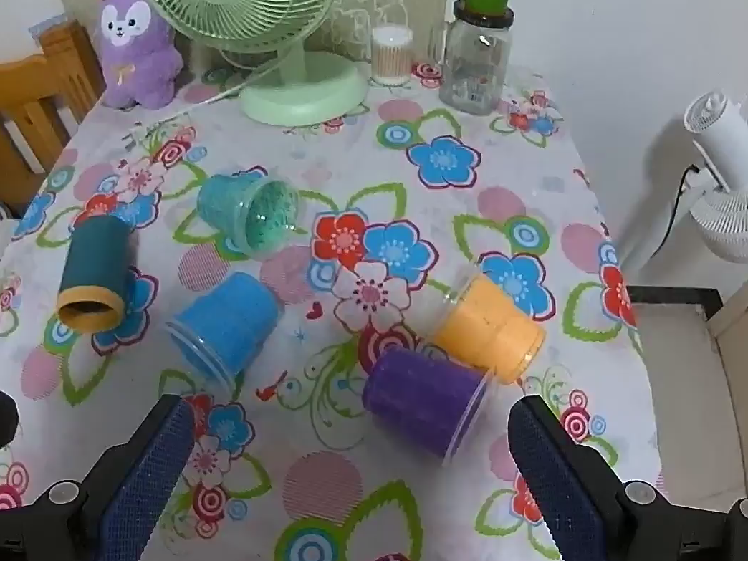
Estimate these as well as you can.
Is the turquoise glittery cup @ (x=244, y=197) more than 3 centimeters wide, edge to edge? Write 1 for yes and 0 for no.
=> 1
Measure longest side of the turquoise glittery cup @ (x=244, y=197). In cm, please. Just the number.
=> 9.4
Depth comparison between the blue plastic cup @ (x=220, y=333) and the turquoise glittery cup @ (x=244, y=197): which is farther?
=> turquoise glittery cup
